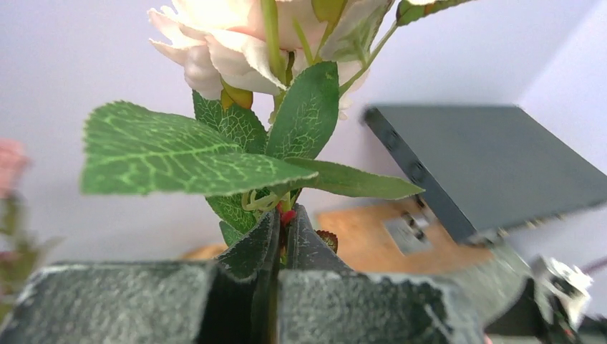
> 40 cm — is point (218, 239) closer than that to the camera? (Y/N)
N
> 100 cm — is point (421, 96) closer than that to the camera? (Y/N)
Y
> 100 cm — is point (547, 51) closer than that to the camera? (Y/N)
Y
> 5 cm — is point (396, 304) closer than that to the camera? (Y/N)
Y
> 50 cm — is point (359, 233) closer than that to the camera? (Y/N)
N
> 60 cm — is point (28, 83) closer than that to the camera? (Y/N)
Y
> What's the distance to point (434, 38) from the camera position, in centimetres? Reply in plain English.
It's 53.3 cm away.
